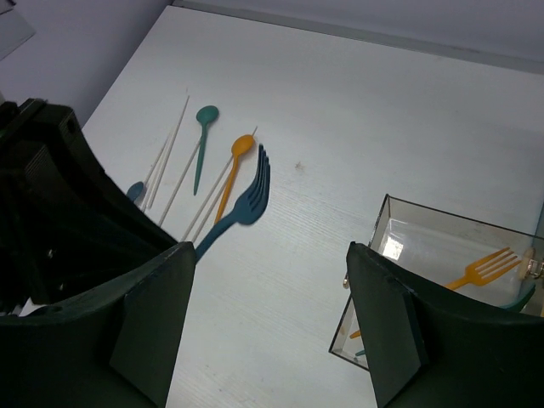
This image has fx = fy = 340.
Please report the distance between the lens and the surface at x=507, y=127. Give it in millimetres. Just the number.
456
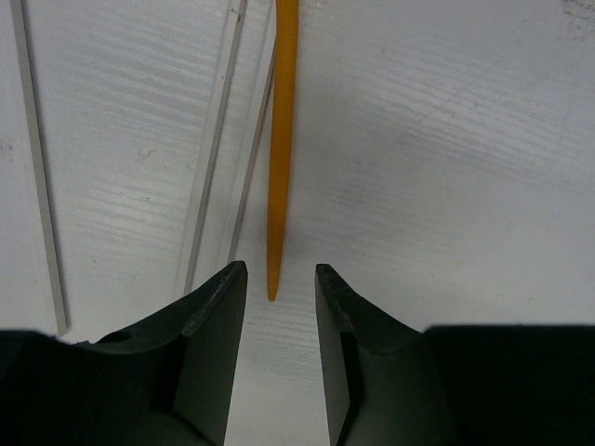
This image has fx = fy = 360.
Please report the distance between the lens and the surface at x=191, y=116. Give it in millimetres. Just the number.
140
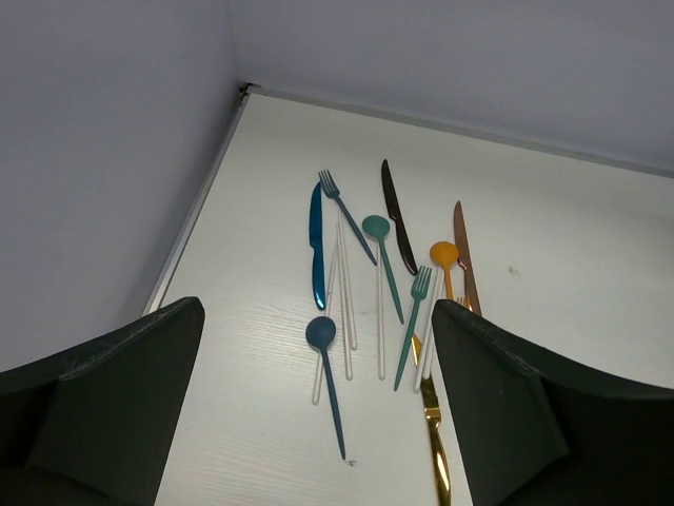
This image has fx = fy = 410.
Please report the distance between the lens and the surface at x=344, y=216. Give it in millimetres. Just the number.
633
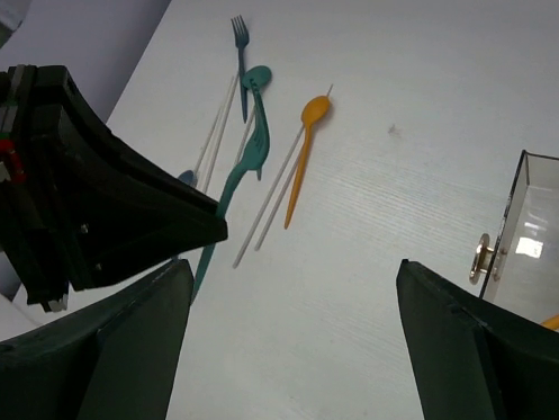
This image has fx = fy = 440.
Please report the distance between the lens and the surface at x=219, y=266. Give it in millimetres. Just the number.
562
